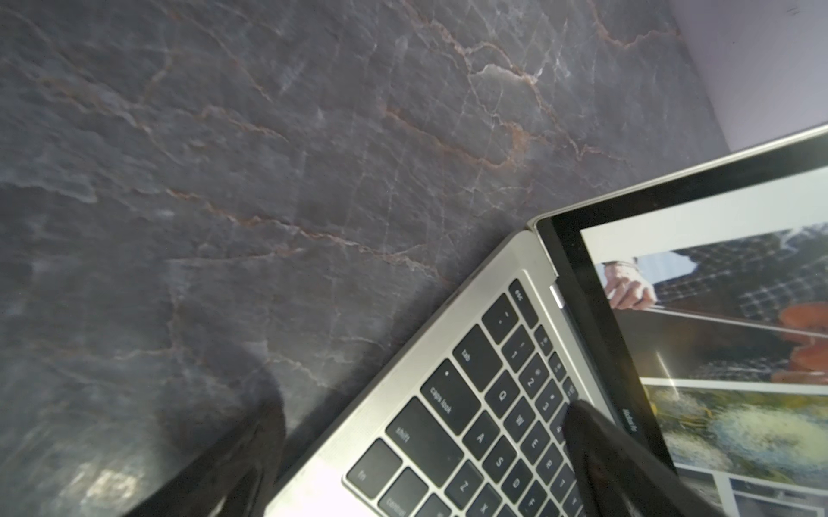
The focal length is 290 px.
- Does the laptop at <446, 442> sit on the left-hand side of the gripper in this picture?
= no
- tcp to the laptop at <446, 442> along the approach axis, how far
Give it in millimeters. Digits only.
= 12
